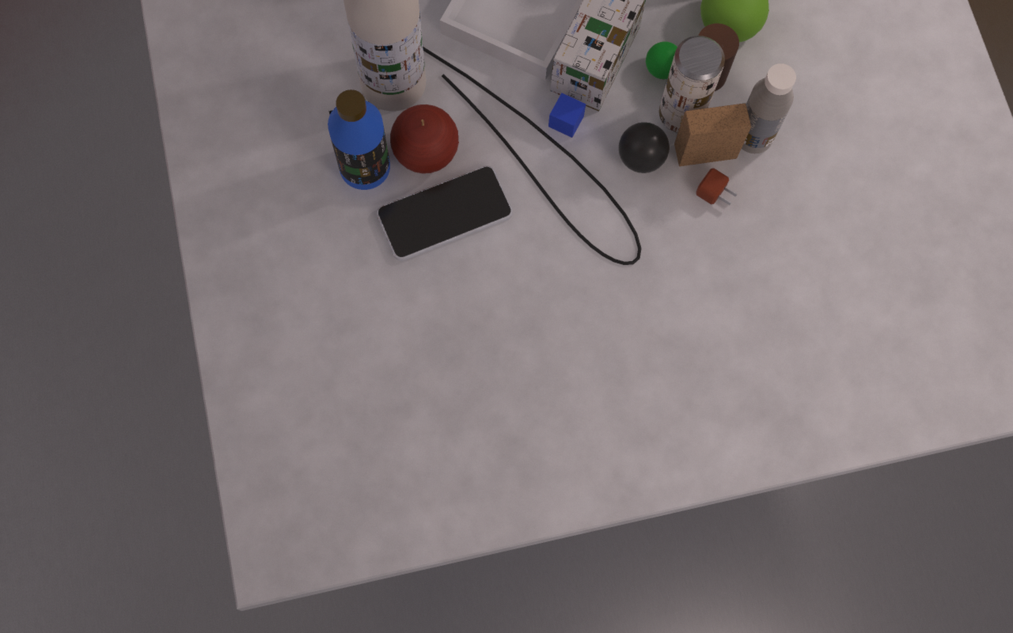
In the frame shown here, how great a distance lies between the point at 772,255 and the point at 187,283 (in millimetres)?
647

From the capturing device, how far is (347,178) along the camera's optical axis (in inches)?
54.45

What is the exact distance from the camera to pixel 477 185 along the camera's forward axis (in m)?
1.39

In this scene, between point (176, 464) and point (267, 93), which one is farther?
point (176, 464)

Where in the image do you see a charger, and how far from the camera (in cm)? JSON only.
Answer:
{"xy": [714, 187], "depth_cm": 137.9}

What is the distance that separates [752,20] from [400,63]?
1.328ft

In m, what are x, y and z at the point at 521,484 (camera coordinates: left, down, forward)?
(-0.015, 0.176, 1.302)

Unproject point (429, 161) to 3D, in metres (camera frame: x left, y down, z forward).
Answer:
(0.084, -0.170, 1.356)

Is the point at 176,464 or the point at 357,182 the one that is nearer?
the point at 357,182

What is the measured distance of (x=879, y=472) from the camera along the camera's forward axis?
220.7 cm

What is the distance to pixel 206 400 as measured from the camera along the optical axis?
132.4 centimetres

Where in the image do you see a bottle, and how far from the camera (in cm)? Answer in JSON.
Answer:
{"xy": [358, 141], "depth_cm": 129.0}

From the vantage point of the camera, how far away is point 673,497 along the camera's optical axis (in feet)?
4.27

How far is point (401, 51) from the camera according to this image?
1.31m

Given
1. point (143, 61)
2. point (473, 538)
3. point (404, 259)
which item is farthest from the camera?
point (143, 61)

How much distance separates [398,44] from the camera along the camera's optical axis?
4.244 feet

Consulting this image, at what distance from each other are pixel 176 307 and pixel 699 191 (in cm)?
121.8

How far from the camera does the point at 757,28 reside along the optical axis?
1420 millimetres

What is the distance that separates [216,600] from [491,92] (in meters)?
1.12
